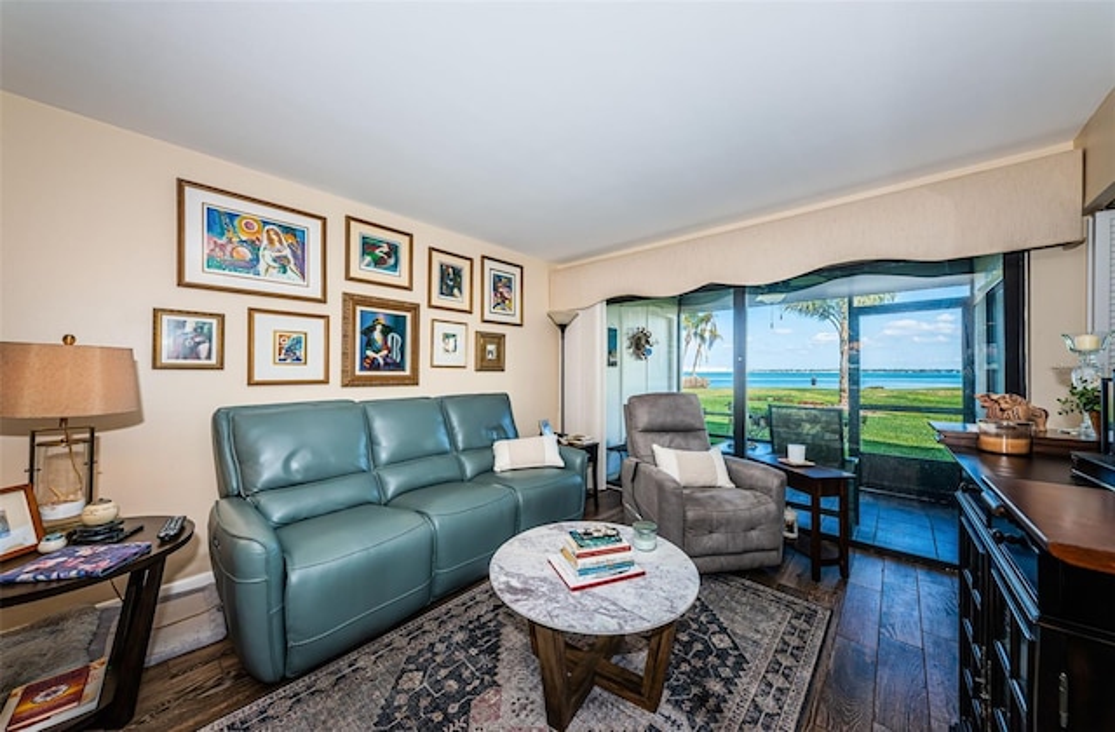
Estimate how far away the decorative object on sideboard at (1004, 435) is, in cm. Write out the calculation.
Edge pixels: (977, 437), (1032, 439)
Actual size: about 20.7 cm
Apparent size = sqrt((1032 - 977)^2 + (439 - 437)^2) = 55 px
Focal length: about 400 px
Distance = focal length * actual size / apparent size = 400 * 20.7 / 55 = 150.5 cm
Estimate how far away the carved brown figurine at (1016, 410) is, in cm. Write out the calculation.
Edge pixels: (976, 400), (1048, 418)
Actual size: about 30.4 cm
Apparent size = sqrt((1048 - 976)^2 + (418 - 400)^2) = 74 px
Distance = focal length * actual size / apparent size = 400 * 30.4 / 74 = 164.3 cm
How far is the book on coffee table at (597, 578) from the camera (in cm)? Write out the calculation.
Edge pixels: (547, 560), (644, 574)
Actual size: about 37.5 cm
Apparent size = sqrt((644 - 547)^2 + (574 - 560)^2) = 98 px
Distance = focal length * actual size / apparent size = 400 * 37.5 / 98 = 153.1 cm
